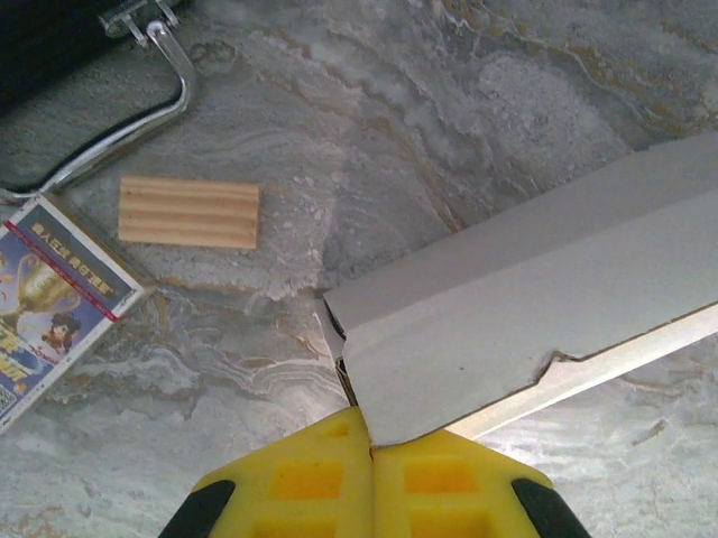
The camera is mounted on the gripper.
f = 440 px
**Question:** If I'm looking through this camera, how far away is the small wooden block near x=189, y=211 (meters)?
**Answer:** About 0.195m.

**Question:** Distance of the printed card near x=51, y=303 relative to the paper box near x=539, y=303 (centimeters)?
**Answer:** About 19.4cm.

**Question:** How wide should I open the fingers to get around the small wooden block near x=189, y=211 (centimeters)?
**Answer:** About 2.9cm.

